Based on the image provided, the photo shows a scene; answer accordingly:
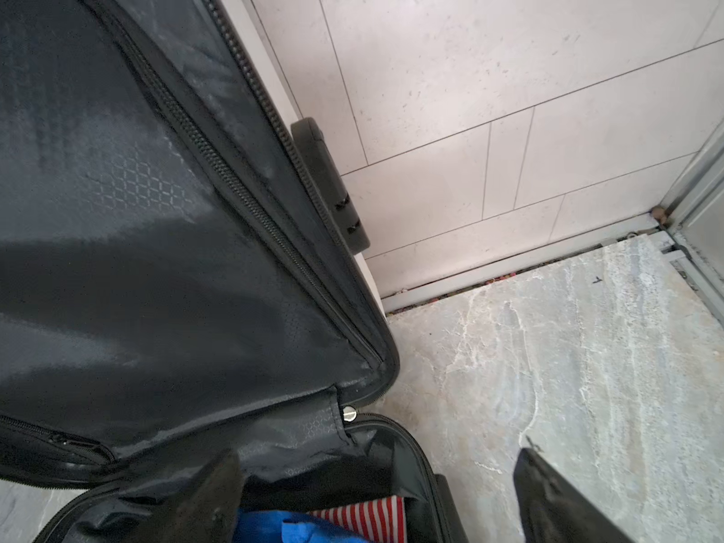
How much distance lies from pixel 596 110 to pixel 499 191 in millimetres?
99

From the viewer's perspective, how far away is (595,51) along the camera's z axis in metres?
0.235

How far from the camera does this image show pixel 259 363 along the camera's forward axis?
238 mm

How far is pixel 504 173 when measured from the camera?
318 millimetres

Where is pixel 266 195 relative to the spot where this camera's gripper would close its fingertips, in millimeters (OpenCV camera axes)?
(-47, -90, 58)

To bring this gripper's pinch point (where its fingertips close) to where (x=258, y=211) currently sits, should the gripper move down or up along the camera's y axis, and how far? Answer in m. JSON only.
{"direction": "up", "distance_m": 0.084}

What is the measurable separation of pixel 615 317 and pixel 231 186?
1.367 feet

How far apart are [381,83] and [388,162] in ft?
0.215

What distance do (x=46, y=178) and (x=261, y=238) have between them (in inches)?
3.64

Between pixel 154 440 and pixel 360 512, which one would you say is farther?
pixel 154 440

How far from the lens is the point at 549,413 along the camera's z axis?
31.5 cm

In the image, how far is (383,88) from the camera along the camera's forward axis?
23.5cm

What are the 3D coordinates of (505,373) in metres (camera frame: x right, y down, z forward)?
(0.168, 0.114, 0.345)

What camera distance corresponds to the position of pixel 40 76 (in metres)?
0.126

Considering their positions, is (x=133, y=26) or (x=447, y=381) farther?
(x=447, y=381)

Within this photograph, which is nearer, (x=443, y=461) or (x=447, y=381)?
(x=443, y=461)

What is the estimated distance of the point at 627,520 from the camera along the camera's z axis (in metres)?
0.259

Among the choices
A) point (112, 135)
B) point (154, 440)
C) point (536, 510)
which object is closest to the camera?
point (536, 510)

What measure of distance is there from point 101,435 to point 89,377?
12.0 centimetres

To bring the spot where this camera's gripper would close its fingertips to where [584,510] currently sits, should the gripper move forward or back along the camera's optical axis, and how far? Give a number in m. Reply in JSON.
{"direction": "back", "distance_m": 0.028}

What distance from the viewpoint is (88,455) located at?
0.307m

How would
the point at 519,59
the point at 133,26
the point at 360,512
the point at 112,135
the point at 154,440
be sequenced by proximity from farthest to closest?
the point at 154,440 → the point at 360,512 → the point at 519,59 → the point at 112,135 → the point at 133,26

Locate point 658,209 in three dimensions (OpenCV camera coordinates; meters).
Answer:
(0.391, -0.075, 0.397)

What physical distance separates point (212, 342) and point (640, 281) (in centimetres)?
46.2

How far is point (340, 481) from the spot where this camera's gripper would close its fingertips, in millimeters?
274

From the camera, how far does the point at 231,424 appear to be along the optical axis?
0.922ft

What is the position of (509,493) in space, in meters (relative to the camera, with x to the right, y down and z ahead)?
(0.150, 0.211, 0.291)
